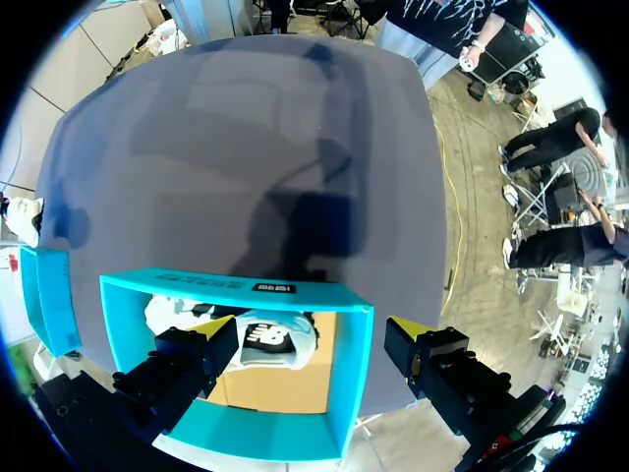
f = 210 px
Question: Depth to the spot at x=226, y=260, please. Report lengths in inches. No need to be exact. Say it as you would aloud.
Answer: Thirteen inches

Question: Work out how far the spot at x=288, y=364 is from the camera's viewpoint. Report lengths in inches. No need to be exact. Say it as you would aloud.
Answer: Ten inches

Question: Relative to the spot at x=197, y=174, how far back does the spot at x=458, y=115 sit? Report lengths in inches. No need to be exact. Say it as you would aloud.
Answer: Thirty-nine inches

Question: Please tell me the depth of the spot at x=456, y=129 as seen from the camera. Report lengths in inches. No need to be exact. Say it as you would aloud.
Answer: Fifty-one inches

Question: Find the distance between the spot at x=394, y=286 and the camera. Report lengths in inches. No need to be exact. Say it as you would aloud.
Answer: Fourteen inches

Question: Depth reading at the spot at x=354, y=97? Report lengths in inches. No need to be exact. Say it as you would aloud.
Answer: Fifteen inches

Question: how far between the spot at x=197, y=174 and the spot at x=394, y=286
Report lengths in inches. No need to be exact. Say it as you would aloud.
Answer: Seventeen inches

Question: what is distance between the spot at x=458, y=115 and the spot at x=288, y=364
Report lengths in inches. No need to be exact. Say it as you would aloud.
Answer: Eighty-six inches

